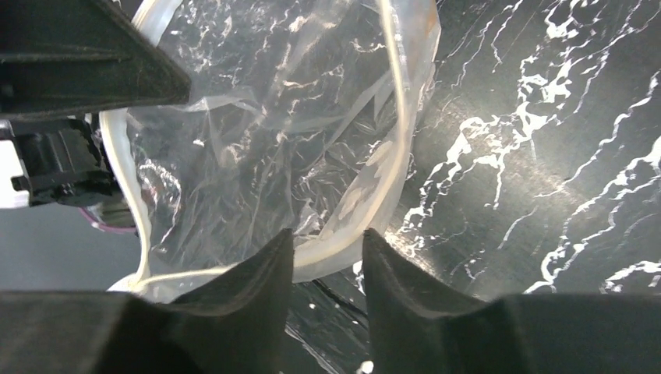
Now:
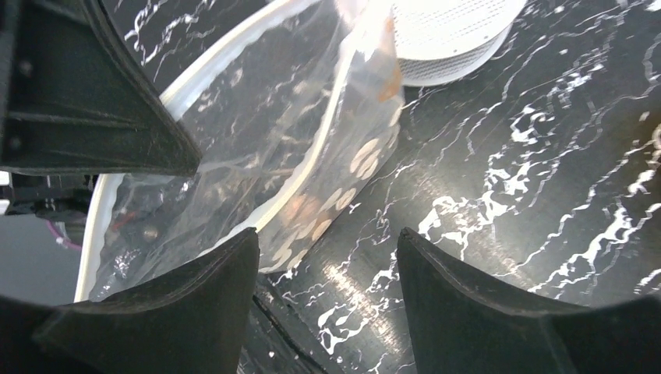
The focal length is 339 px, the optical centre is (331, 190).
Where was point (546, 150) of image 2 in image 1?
[590, 42]
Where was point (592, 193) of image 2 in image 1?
[653, 83]
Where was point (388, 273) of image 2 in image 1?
[419, 210]
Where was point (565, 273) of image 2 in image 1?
[623, 182]
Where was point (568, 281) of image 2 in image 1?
[628, 191]
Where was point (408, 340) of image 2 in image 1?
[449, 275]
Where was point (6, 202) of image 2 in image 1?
[26, 193]
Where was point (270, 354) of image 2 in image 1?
[311, 306]
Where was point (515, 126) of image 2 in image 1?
[550, 19]
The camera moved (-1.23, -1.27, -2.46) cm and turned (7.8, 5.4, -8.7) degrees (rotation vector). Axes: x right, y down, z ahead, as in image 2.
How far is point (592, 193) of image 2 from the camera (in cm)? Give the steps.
In image 1: (653, 83)
Lens distortion: small
Corrected for the turn = (653, 83) rotated by (-7.8, -5.4, 8.7) degrees = (599, 180)
Parallax in y = 180 − 193 = -13 px
Pixels from centre = 180 − 190 = -10 px
Depth = (focal length × move down − pixels from centre × move ahead) / parallax = (339 × (-1.27) − (-10) × (-2.46)) / (-13) = (-430.53 − 24.6) / (-13) = -455.13 / (-13) = 35.0 cm
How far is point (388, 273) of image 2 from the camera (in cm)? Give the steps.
In image 1: (419, 210)
Lens distortion: small
Corrected for the turn = (419, 210) rotated by (-7.8, -5.4, 8.7) degrees = (380, 267)
Parallax in x = 380 − 388 = -8 px, too small to triangulate
Estimated depth ≈ 37.2 cm
